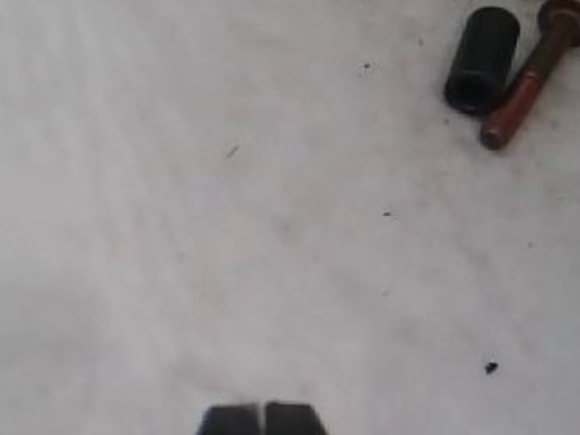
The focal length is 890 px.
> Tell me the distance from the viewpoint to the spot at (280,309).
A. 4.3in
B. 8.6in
B. 8.6in
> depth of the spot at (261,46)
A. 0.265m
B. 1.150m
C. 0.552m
A. 0.265m
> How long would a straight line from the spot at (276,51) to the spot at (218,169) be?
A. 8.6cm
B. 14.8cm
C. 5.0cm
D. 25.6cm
C. 5.0cm
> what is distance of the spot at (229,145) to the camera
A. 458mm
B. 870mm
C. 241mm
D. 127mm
C. 241mm
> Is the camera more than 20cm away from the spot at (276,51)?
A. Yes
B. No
A. Yes
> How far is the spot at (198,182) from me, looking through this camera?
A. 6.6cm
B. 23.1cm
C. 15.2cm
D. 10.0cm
B. 23.1cm
